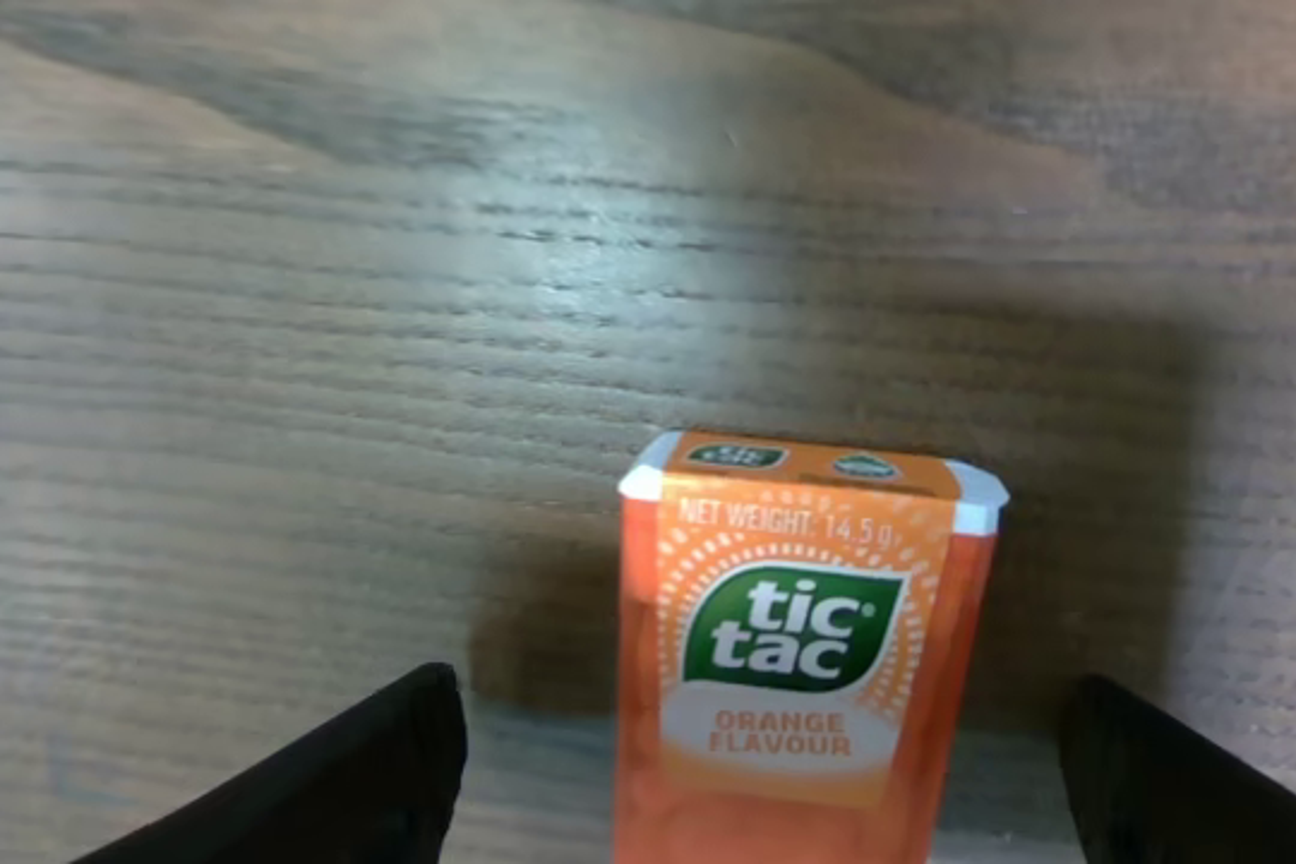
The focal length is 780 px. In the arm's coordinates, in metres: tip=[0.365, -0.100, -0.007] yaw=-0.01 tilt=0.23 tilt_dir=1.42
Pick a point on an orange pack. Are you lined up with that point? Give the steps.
Orange pack: at (807, 550)
Where the gripper would land: (748, 721)
Gap right in the image ~ 0.007 m
Gap up in the image ~ 0.027 m
Image right, in the arm's axes = (cos(yaw), sin(yaw)) = (cos(-0.01), sin(-0.01)) = (1.000, -0.010)
Image up, in the arm's axes = (-sin(yaw), cos(yaw)) = (0.010, 1.000)
Move = gap right * image right + gap up * image up = 0.007 * (1.000, -0.010) + 0.027 * (0.010, 1.000) = (0.007, 0.027) m
Goal = tip + move = (0.365, -0.100) + (0.007, 0.027) = (0.372, -0.073) m
Distance to move = sqrt(0.007**2 + 0.027**2) = 0.028 m
Lined up (within 0.02 m)? 0.028 >= 0.02, so no
